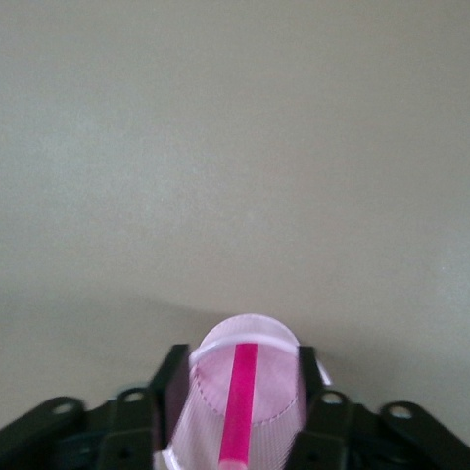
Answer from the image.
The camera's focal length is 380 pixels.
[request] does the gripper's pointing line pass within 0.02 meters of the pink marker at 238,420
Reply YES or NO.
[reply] NO
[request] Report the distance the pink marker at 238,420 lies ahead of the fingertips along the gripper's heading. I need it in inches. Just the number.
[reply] 1.0
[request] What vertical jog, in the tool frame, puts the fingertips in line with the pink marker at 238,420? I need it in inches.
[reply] down by 1.3
